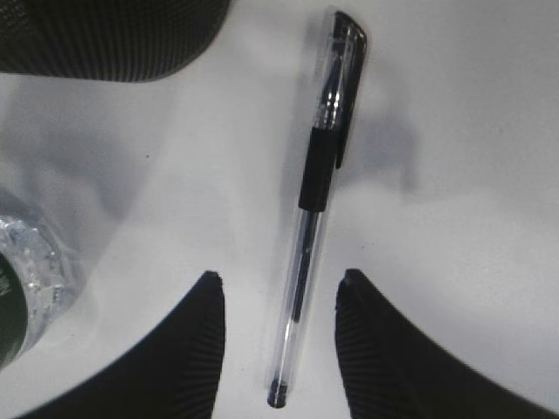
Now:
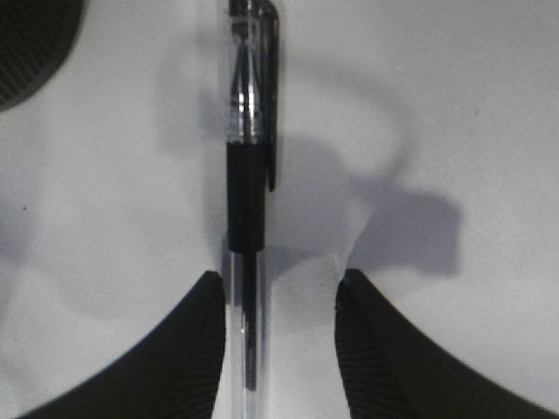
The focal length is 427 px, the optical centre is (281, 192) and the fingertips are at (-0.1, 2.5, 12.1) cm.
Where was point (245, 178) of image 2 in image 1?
[321, 155]
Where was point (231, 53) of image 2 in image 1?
[329, 63]
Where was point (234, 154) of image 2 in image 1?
[316, 137]
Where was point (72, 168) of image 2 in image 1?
[191, 129]
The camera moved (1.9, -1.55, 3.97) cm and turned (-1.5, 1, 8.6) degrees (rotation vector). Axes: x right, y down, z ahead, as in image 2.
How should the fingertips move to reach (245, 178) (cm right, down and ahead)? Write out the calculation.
Match in image 1: (321, 155)
Lens distortion: small
Without the rotation = (321, 155) rotated by (1.5, -1, -8.6) degrees = (307, 139)
Parallax in x = 307 - 245 = 62 px
Pixels from centre = 307 - 281 = 26 px
Depth = (focal length * move right - pixels from centre * move ahead) / parallax = (427 * 1.9 - 26 * 3.97) / 62 = (811.3 - 103.22) / 62 = 708.08 / 62 = 11.4 cm
Right of the camera = (x - centre x) * depth / focal length = (245 - 281) * 11.4 / 427 = -1.0 cm
Down from the camera = (y - centre y) * depth / focal length = (178 - 192) * 11.4 / 427 = -0.4 cm
From the fingertips = (right, down, depth) - fingertips = (-1.0, -0.4, 11.4) - (-0.1, 2.5, 12.1) = (-0.9, -2.9, -0.7) cm
If I closed now, would that point be between the fingertips? no
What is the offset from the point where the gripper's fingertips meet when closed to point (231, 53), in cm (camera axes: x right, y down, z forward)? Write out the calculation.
Match in image 1: (329, 63)
Lens distortion: small
Without the rotation = (329, 63) rotated by (1.5, -1, -8.6) degrees = (301, 46)
Parallax in x = 301 - 231 = 70 px
Pixels from centre = 301 - 281 = 20 px
Depth = (focal length * move right - pixels from centre * move ahead) / parallax = (427 * 1.9 - 20 * 3.97) / 70 = (811.3 - 79.4) / 70 = 731.9 / 70 = 10.5 cm
Right of the camera = (x - centre x) * depth / focal length = (231 - 281) * 10.5 / 427 = -1.2 cm
Down from the camera = (y - centre y) * depth / focal length = (53 - 192) * 10.5 / 427 = -3.4 cm
From the fingertips = (right, down, depth) - fingertips = (-1.2, -3.4, 10.5) - (-0.1, 2.5, 12.1) = (-1.1, -5.9, -1.6) cm
If I closed now, would that point be between the fingertips? no
